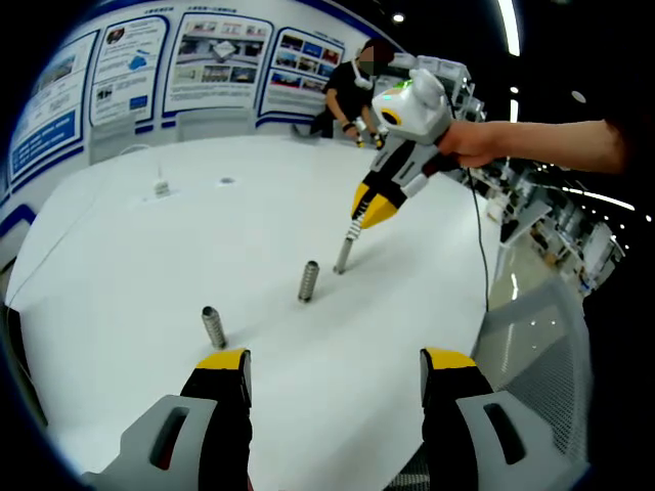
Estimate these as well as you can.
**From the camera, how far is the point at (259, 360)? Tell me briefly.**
Its depth is about 18.5 centimetres.

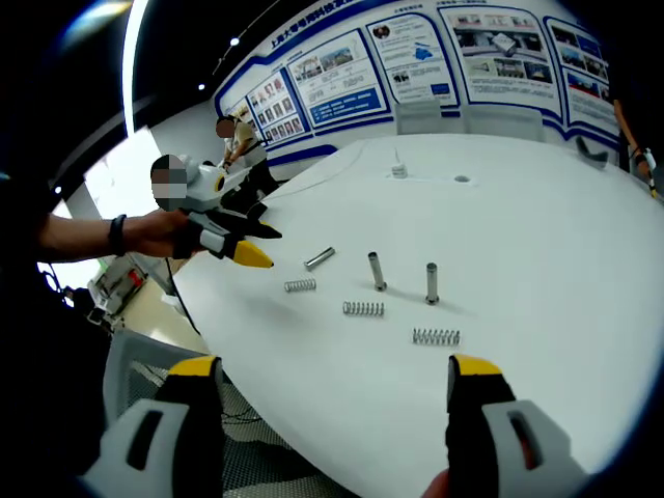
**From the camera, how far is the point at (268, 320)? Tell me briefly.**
Its depth is about 31.2 centimetres.

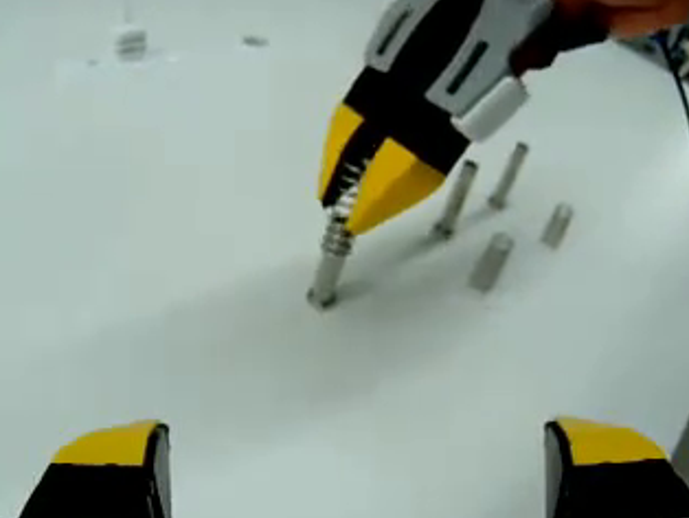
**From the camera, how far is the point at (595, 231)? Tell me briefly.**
Its depth is about 38.1 centimetres.

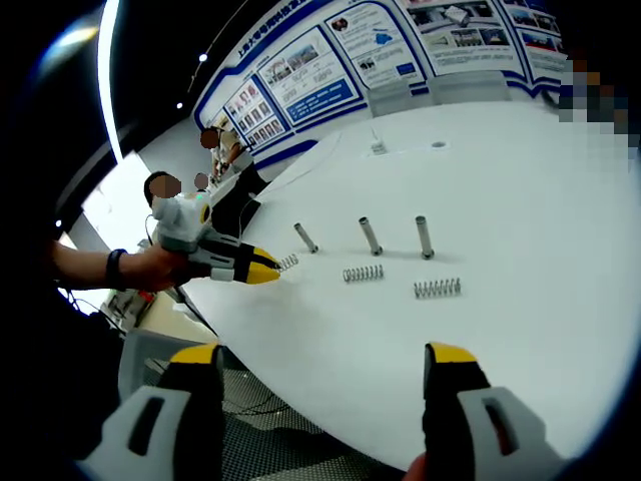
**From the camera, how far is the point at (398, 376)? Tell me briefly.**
Its depth is about 16.0 centimetres.

